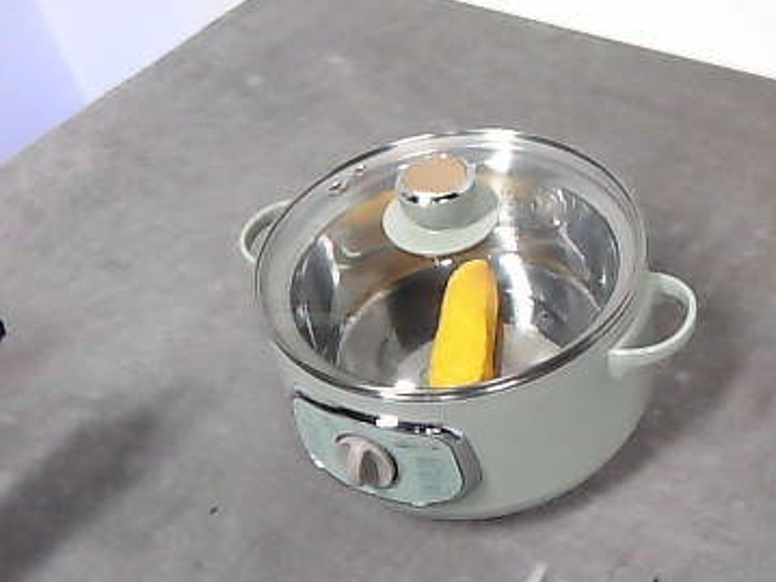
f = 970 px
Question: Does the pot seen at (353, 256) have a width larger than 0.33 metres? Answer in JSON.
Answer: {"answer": false}

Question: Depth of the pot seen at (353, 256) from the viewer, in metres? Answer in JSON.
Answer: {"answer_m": 0.648}

